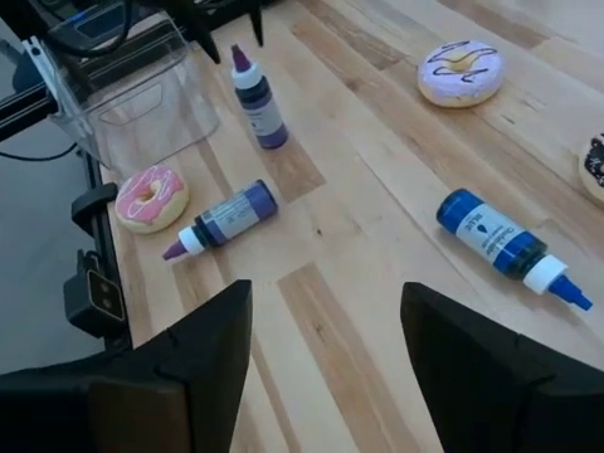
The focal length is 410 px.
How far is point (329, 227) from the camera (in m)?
0.382
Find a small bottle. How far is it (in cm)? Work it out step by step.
Location: (506, 244)
Opposite edges: (503, 273), (530, 234)
Size in the image = sqrt((530 - 503)**2 + (273 - 234)**2) = 47 px
Physical size ~ 3.4 cm
Distance = focal length * physical size / size in the image = 410 * 3.4 / 47 = 29.7 cm
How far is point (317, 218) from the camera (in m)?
0.391
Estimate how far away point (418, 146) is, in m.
0.407
